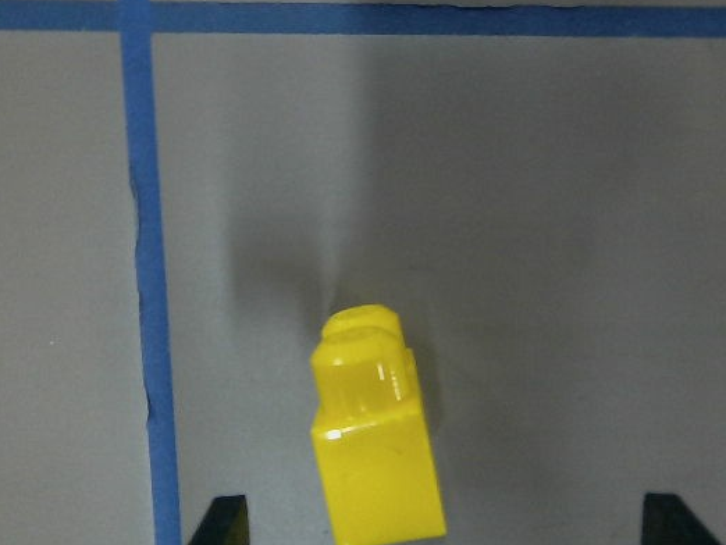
The spot at pixel <698, 363> is how far from the camera (centimetres)?
22.5

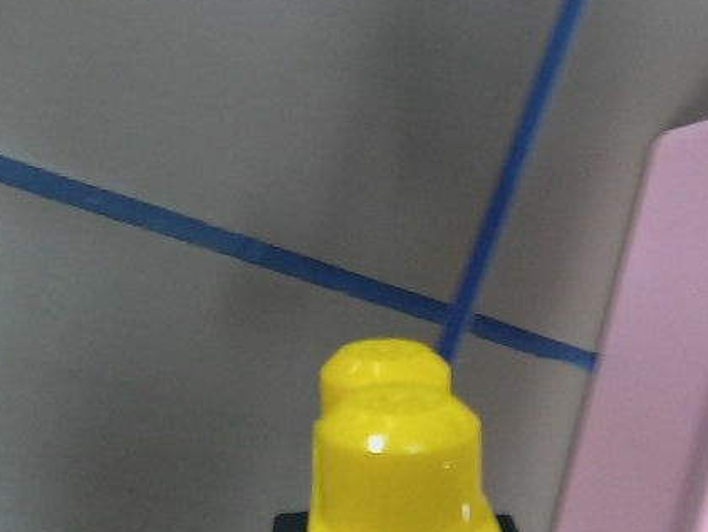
The spot at pixel <416, 396> is how far from the camera (centimetres)?
13.8

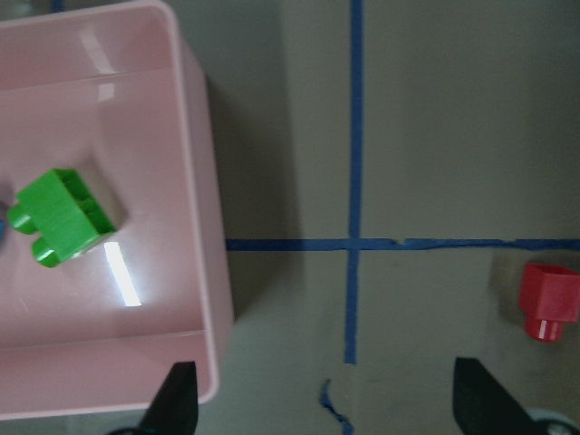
The spot at pixel <62, 70> is how far from the camera (centimetres)?
31.9

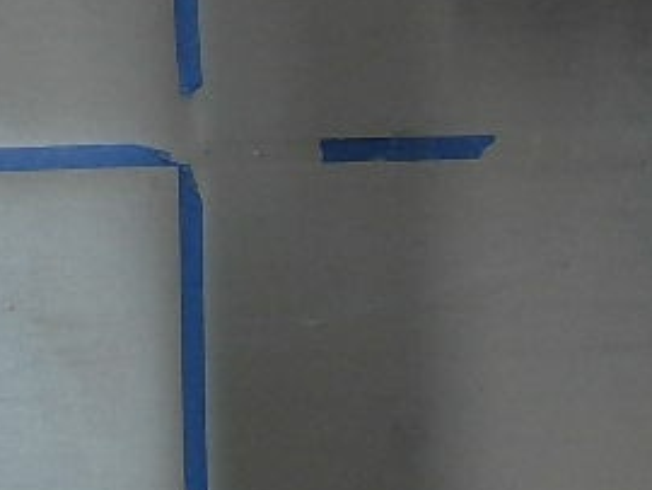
The spot at pixel <486, 228> is how far from the camera (centimetres)?
49.7

